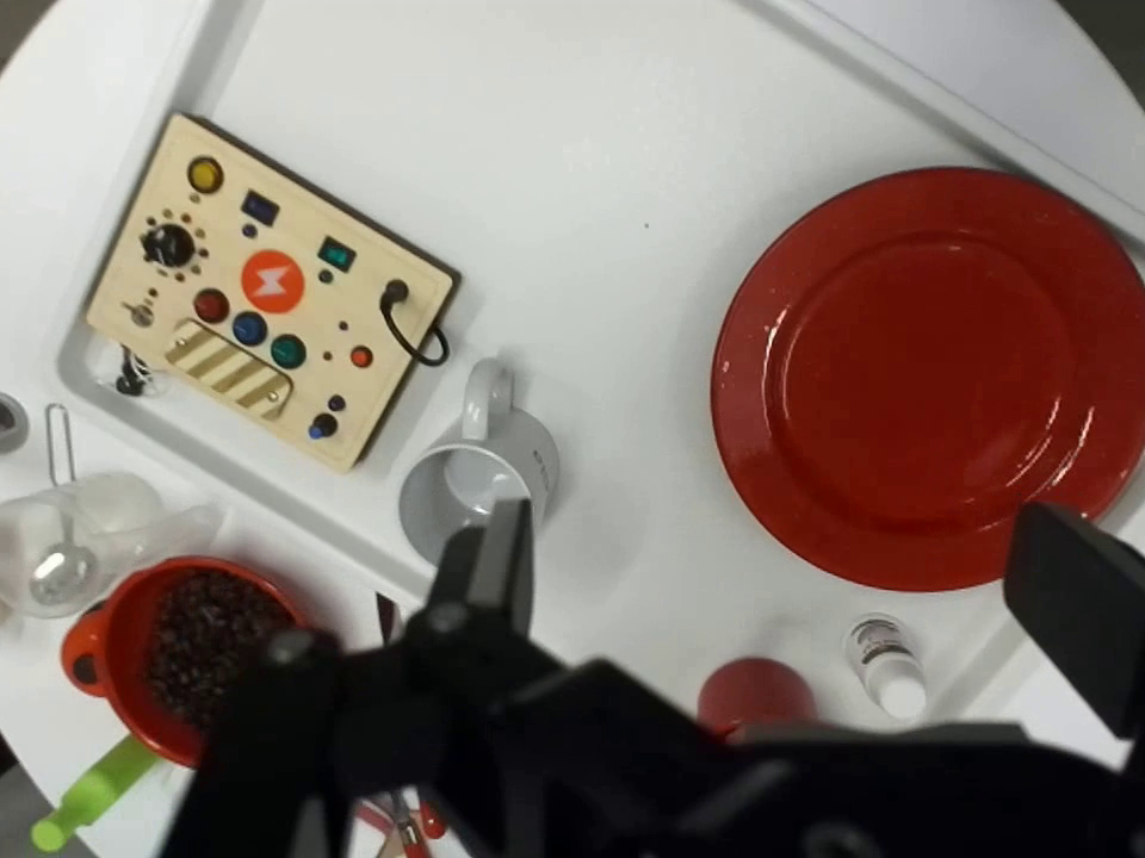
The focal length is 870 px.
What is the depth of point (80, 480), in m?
0.598
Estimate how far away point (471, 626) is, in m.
0.114
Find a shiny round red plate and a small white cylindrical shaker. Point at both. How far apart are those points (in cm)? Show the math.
Shiny round red plate: pixel (929, 380), depth ~ 54.4 cm
Small white cylindrical shaker: pixel (886, 667), depth ~ 53.8 cm
Difference in the image plane ~ 18.0 cm
Depth difference = 54.4 - 53.8 = 0.6 cm
Total distance = sqrt(difference in the image plane**2 + depth difference**2) = sqrt(18.0**2 + 0.6**2) = 18.0 cm
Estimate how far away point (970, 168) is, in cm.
50.2
